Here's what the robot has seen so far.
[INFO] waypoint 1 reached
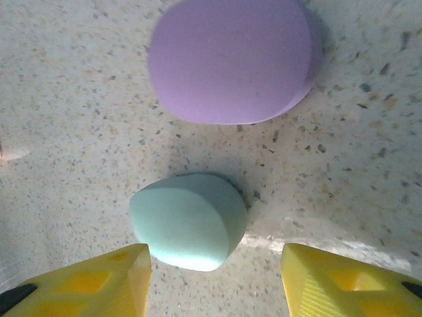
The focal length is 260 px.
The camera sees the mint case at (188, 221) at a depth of 10.8 cm.
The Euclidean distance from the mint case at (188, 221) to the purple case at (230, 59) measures 6.6 cm.
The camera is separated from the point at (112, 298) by 6.0 cm.
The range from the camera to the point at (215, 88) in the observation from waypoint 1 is 8.2 cm.
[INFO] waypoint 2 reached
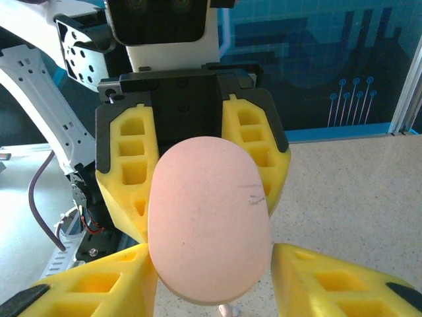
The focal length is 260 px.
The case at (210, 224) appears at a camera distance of 8.3 cm.
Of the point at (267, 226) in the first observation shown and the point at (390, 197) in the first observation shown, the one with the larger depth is the point at (267, 226) in the first observation shown.
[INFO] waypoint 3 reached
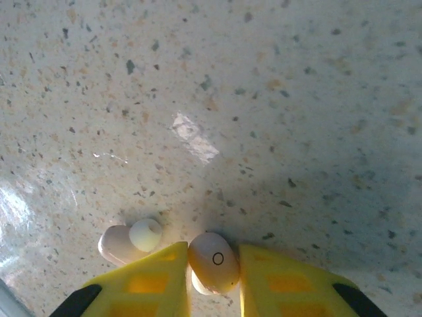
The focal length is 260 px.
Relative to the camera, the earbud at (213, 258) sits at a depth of 8.7 cm.
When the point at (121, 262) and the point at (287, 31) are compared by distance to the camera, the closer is the point at (287, 31).
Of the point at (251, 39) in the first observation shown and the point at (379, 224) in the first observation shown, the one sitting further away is the point at (379, 224) in the first observation shown.
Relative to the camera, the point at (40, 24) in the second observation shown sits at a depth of 25.6 cm.
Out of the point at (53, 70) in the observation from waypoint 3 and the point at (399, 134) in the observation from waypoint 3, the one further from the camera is the point at (53, 70) in the observation from waypoint 3.
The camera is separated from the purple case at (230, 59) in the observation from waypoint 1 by 7.6 cm.
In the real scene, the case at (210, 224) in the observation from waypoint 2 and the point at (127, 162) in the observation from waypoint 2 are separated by 4.6 cm, point to point.
